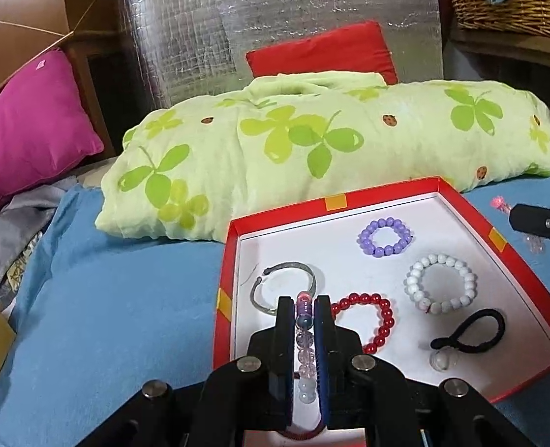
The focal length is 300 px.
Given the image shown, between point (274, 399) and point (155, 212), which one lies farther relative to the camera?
point (155, 212)

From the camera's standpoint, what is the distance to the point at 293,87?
0.642 m

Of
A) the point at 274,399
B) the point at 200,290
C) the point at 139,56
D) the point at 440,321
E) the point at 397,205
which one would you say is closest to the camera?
the point at 274,399

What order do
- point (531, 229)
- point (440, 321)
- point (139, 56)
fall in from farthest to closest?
point (139, 56) → point (440, 321) → point (531, 229)

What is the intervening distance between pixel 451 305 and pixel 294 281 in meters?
0.146

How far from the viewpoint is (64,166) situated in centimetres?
56.6

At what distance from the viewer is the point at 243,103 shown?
0.445 metres

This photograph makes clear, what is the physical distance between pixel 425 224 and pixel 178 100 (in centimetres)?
87.4

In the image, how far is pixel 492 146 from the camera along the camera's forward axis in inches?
12.50

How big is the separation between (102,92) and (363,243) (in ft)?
2.834

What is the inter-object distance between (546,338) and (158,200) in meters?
0.428

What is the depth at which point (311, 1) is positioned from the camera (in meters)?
0.724

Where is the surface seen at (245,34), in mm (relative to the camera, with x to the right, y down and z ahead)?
(-100, -573, 790)

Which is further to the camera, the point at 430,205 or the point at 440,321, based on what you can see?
the point at 430,205

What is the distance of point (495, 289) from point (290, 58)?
0.789 metres

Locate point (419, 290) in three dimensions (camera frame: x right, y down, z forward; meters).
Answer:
(0.125, 0.059, 0.236)

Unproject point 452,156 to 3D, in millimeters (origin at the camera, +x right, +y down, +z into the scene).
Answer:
(223, -86, 329)

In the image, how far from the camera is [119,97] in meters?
0.823

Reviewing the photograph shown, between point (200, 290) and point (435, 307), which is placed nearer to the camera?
point (435, 307)

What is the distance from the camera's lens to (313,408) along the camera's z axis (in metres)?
0.179

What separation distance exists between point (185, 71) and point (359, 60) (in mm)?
537

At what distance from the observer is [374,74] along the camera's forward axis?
0.602m

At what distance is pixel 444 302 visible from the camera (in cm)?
21.4
